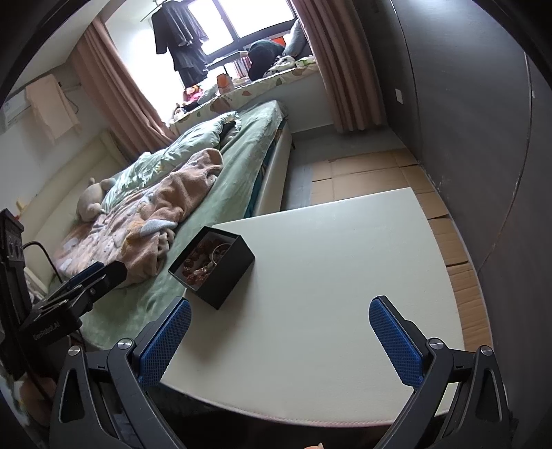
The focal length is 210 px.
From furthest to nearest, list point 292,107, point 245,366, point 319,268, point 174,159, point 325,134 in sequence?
1. point 325,134
2. point 292,107
3. point 174,159
4. point 319,268
5. point 245,366

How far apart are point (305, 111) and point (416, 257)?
1.660 meters

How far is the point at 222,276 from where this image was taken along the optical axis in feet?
1.040

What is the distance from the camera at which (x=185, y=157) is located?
856 mm

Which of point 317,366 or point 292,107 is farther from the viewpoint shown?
point 292,107

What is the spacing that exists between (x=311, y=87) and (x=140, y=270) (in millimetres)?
1661

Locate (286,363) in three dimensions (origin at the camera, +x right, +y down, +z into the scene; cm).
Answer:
(0.9, 15.3, 22.8)

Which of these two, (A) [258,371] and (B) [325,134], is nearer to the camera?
(A) [258,371]

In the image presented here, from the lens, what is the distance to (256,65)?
1.428 metres

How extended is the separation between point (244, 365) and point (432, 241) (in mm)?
311

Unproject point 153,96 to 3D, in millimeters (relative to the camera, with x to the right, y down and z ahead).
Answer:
(-1318, -1485, 1564)

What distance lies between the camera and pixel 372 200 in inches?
13.84

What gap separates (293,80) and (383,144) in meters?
0.843

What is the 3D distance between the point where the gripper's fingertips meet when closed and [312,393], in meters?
0.156

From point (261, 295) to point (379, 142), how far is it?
57.57 inches

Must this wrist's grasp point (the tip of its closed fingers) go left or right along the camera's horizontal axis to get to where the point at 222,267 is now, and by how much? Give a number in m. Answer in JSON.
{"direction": "left", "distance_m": 0.088}

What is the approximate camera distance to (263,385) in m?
0.216

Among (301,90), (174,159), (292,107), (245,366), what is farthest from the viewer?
(292,107)

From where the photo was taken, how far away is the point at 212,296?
1.004 feet

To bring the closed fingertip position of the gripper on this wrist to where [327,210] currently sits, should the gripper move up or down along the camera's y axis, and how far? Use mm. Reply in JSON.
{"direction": "up", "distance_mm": 86}

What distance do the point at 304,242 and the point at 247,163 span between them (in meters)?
0.514

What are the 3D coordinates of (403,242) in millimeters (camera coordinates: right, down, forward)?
(181, 7, 273)

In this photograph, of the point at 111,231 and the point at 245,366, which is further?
the point at 111,231

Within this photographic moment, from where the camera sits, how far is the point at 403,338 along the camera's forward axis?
71 mm

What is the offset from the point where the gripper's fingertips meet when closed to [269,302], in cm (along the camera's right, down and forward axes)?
(-1.4, 5.7, 17.0)

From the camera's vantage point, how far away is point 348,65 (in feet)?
3.441

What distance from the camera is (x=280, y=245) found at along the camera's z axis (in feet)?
1.206
